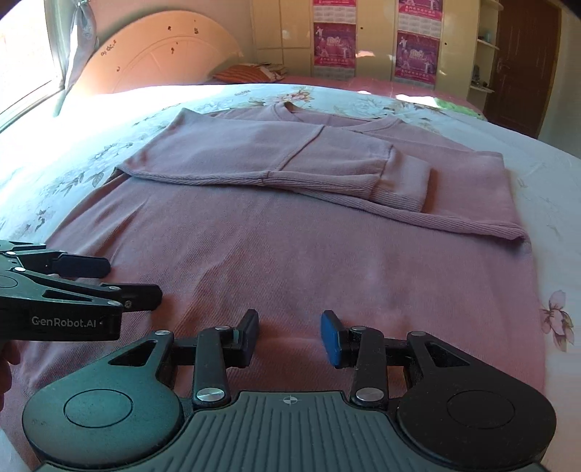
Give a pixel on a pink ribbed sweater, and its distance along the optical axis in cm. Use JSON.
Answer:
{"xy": [320, 247], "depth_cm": 19.9}

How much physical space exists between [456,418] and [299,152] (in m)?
0.280

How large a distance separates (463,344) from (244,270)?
0.511 feet

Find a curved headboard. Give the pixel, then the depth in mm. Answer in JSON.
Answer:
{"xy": [156, 54], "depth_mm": 1116}

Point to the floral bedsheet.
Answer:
(552,189)

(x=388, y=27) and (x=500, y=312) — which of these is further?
(x=388, y=27)

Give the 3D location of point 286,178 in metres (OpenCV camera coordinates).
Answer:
(-0.004, -0.065, 0.237)

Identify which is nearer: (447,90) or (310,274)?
(310,274)

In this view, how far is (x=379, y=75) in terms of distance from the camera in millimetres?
1997

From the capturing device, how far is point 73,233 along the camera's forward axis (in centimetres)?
23.3

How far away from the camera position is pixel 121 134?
16.96 inches

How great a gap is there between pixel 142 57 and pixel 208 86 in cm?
97.0

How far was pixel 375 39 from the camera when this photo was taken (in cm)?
175.0

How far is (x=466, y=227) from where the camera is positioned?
0.198 m

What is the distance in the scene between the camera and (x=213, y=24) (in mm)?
1416

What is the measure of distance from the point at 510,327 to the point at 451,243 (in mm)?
85

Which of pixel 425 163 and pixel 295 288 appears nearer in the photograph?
pixel 295 288

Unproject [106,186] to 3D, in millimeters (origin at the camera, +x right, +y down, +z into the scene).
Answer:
(-238, -83, 285)

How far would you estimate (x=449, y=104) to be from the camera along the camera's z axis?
1.204 m

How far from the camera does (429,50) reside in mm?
1647

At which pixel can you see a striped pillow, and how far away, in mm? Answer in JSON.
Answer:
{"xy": [251, 74], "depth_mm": 1574}
